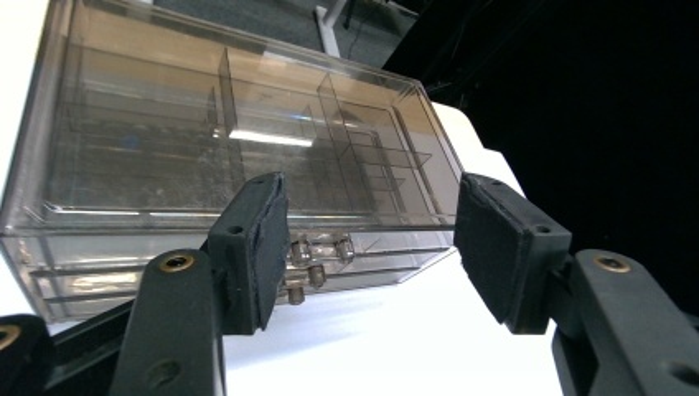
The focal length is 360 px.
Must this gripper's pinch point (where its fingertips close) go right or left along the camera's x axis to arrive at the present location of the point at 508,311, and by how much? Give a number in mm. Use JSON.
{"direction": "right", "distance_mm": 28}

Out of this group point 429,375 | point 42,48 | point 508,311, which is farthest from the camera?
point 429,375

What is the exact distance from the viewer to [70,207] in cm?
11.7

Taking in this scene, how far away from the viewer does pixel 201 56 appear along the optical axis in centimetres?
20.4

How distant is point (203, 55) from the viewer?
0.669ft

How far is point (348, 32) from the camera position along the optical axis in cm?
179.4

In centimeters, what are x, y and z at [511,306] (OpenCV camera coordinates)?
(3.8, 2.5, 8.3)

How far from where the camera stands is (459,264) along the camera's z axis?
35.2cm

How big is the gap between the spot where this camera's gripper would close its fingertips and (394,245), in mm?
99

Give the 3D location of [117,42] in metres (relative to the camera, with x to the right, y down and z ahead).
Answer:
(-0.119, -0.080, 0.182)

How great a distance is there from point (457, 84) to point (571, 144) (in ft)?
1.44

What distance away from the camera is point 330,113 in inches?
10.18

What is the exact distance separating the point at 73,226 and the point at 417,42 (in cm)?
132.6

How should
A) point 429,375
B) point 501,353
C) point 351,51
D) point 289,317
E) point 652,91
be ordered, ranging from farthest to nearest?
point 351,51 → point 652,91 → point 501,353 → point 429,375 → point 289,317

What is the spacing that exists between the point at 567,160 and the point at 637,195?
0.620 feet

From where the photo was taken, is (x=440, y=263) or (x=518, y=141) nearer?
(x=440, y=263)

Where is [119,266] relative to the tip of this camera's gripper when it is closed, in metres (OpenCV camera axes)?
(-0.105, 0.021, 0.033)

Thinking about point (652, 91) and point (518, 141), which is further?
point (518, 141)

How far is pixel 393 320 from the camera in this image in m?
0.28

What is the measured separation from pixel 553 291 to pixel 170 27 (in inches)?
8.28

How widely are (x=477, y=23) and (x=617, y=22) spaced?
0.38 metres

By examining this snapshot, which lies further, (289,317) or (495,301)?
(289,317)

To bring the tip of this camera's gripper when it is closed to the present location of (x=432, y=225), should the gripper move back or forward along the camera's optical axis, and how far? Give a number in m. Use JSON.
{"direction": "forward", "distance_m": 0.088}

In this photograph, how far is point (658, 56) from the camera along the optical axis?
0.87 meters

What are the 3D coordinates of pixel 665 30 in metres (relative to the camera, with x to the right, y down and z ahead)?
(0.773, -0.411, 0.873)

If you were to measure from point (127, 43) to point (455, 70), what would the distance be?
124.2 cm

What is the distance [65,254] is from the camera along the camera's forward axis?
0.13 metres
